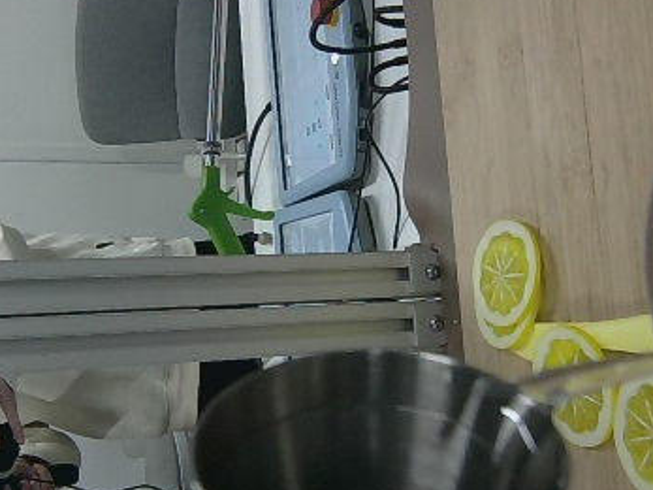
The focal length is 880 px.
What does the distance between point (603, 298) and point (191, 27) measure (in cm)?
192.4

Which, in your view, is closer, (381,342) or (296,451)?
(296,451)

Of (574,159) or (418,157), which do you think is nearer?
(574,159)

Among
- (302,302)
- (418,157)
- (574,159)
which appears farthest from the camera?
(418,157)

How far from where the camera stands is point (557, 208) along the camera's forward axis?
439 mm

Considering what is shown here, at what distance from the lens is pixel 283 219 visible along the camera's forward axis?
106.8cm

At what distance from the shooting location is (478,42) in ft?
1.650

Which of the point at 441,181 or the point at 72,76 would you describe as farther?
the point at 72,76

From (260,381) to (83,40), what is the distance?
2.125 m

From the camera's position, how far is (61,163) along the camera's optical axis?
8.055ft

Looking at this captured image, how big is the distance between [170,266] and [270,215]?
69.7 cm

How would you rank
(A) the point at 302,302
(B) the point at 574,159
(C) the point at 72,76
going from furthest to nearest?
(C) the point at 72,76
(A) the point at 302,302
(B) the point at 574,159

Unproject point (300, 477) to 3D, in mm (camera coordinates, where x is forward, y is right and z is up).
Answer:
(194, -6, -52)

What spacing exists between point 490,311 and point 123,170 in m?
2.170

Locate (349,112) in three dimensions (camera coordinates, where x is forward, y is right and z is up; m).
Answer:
(0.891, 0.023, 0.135)

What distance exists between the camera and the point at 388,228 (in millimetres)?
884

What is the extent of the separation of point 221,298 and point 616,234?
0.227 m

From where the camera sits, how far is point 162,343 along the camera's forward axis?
50.2 centimetres

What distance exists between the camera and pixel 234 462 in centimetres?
18.5

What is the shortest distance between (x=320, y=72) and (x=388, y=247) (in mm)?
219

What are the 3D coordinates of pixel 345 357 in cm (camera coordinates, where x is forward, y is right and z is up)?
(19.6, 0.4, -2.5)

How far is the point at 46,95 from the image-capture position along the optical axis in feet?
8.015

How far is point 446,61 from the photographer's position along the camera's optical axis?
1.761 feet
